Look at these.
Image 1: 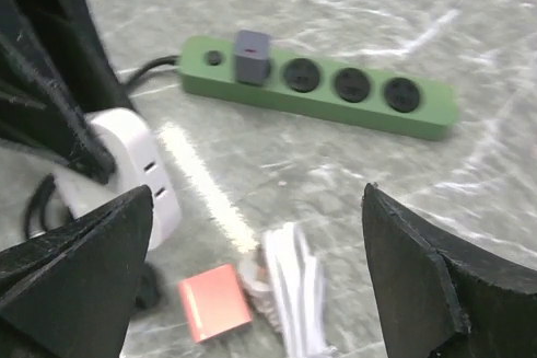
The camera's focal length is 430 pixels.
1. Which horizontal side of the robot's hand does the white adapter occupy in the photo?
left
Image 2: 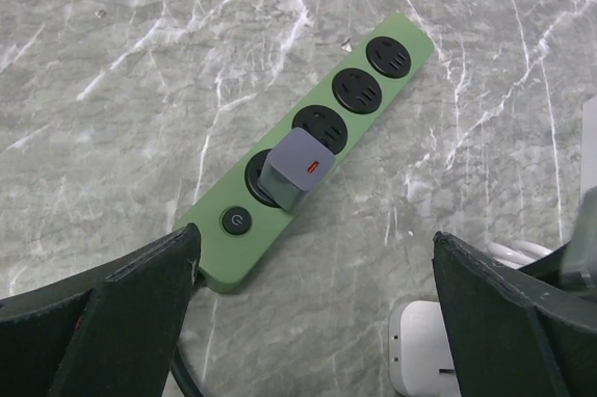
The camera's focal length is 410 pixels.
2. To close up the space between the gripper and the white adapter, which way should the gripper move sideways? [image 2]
right
